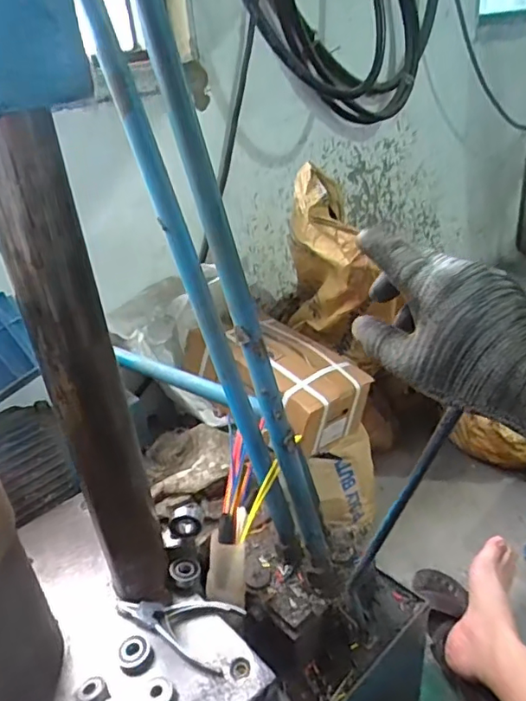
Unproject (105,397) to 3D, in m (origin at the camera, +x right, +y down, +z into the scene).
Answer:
(-0.143, 0.043, 0.497)

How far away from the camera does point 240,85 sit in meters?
1.23

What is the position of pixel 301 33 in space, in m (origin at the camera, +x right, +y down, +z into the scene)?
(0.090, -0.743, 1.286)

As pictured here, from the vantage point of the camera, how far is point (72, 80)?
38.4cm

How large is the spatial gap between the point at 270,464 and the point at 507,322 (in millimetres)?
407

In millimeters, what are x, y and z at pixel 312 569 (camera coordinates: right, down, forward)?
(63, 278, 700)

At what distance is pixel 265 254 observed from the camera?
1.50 metres

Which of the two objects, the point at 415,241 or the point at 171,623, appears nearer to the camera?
the point at 171,623

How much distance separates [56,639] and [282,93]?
1.23 metres

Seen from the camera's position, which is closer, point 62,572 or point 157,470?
point 62,572

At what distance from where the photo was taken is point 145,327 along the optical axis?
4.100ft

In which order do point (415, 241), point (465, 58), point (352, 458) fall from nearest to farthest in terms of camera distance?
point (352, 458)
point (465, 58)
point (415, 241)

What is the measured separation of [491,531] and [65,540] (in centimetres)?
97.9

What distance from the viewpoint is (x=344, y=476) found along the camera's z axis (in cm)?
117.8

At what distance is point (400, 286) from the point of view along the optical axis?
0.37 metres

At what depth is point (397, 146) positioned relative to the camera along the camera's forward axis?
1.78 meters

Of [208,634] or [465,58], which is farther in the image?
[465,58]

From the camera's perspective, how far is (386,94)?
1567 mm

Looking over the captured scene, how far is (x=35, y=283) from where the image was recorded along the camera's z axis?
421 mm

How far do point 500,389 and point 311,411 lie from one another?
2.460 ft

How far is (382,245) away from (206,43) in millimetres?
975

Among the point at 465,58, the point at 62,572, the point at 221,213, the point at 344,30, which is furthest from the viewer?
the point at 465,58

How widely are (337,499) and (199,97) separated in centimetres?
92.1
